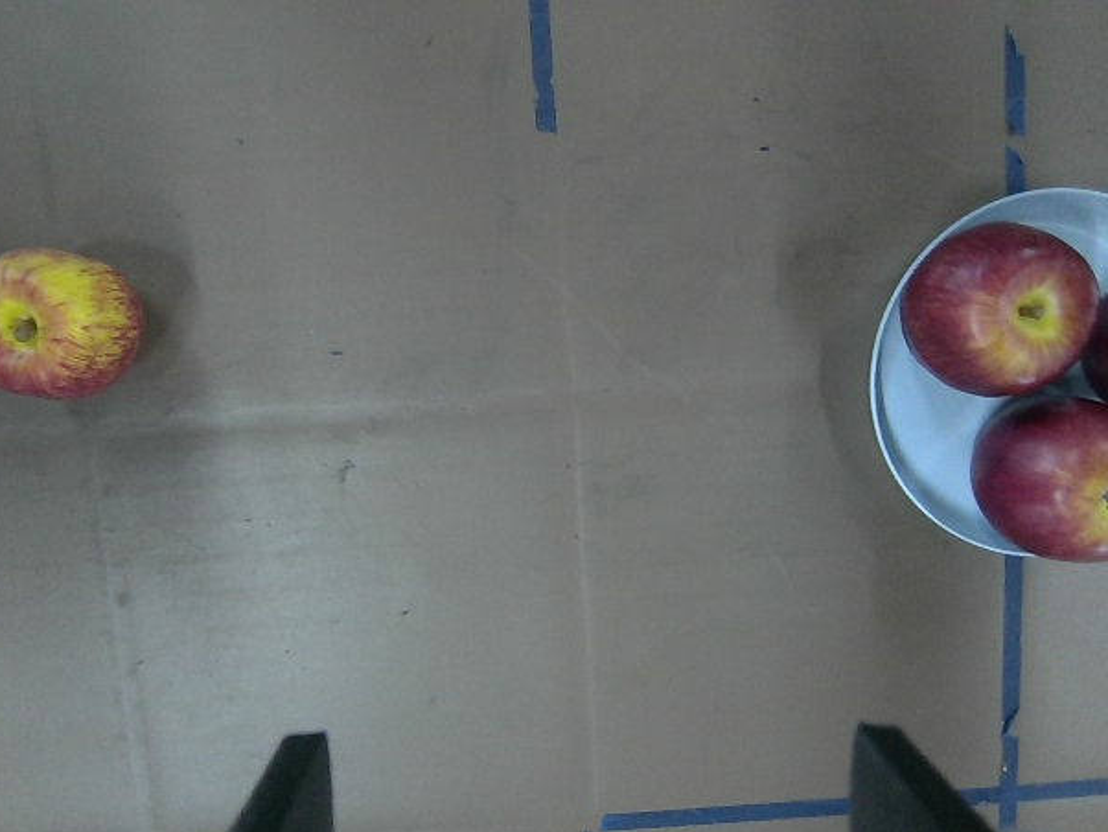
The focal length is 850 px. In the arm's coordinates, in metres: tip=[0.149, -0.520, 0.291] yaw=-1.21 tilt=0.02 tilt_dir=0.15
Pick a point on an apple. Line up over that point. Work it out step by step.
Apple: pixel (50, 323)
Going straight down, the gripper lands at: (545, 513)
Gap right in the picture ~ -0.217 m
Gap up in the picture ~ 0.100 m
Picture right, in the arm's axes = (cos(yaw), sin(yaw)) = (cos(-1.21), sin(-1.21)) = (0.353, -0.936)
Picture up, in the arm's axes = (-sin(yaw), cos(yaw)) = (0.936, 0.353)
Move = gap right * picture right + gap up * picture up = -0.217 * (0.353, -0.936) + 0.100 * (0.936, 0.353) = (0.017, 0.238) m
Target = tip + move = (0.149, -0.520) + (0.017, 0.238) = (0.166, -0.282) m
Distance to move = sqrt(0.017**2 + 0.238**2) = 0.239 m
Lined up before moving (within 0.02 m)? 0.239 >= 0.02, so no
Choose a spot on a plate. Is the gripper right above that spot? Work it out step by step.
Plate: pixel (930, 422)
Going straight down, the gripper lands at: (545, 513)
Gap right in the picture ~ 0.201 m
Gap up in the picture ~ 0.045 m
Picture right, in the arm's axes = (cos(yaw), sin(yaw)) = (cos(-1.21), sin(-1.21)) = (0.353, -0.936)
Picture up, in the arm's axes = (-sin(yaw), cos(yaw)) = (0.936, 0.353)
Move = gap right * picture right + gap up * picture up = 0.201 * (0.353, -0.936) + 0.045 * (0.936, 0.353) = (0.113, -0.172) m
Target = tip + move = (0.149, -0.520) + (0.113, -0.172) = (0.262, -0.692) m
Distance to move = sqrt(0.113**2 + (-0.172)**2) = 0.206 m
Lined up (within 0.02 m)? 0.206 >= 0.02, so no
